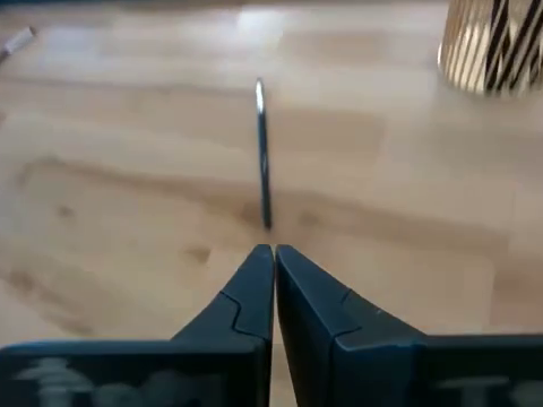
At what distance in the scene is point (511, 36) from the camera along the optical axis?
0.753 ft

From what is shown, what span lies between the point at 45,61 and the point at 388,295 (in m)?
0.473

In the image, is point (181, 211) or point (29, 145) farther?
point (29, 145)

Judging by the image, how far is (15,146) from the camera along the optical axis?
0.380 meters

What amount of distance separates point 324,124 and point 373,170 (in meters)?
0.055

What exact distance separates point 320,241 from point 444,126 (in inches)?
4.20

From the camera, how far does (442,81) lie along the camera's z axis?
0.832ft

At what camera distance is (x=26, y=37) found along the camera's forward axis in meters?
0.476

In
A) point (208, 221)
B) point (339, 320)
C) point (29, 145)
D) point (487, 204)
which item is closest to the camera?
point (339, 320)

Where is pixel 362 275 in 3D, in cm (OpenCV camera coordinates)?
(5.2, 4.2, 21.9)

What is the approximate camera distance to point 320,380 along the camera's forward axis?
69 mm

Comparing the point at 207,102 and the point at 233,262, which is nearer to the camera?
the point at 233,262

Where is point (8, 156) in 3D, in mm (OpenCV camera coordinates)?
(-285, -51, 375)

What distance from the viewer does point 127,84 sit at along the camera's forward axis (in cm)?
37.0

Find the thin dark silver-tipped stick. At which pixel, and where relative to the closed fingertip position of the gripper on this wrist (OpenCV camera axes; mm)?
[264, 159], offset (-9, -51, 171)

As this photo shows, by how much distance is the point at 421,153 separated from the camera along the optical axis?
0.781 ft

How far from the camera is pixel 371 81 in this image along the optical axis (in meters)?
0.275

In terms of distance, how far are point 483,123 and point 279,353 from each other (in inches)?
7.25
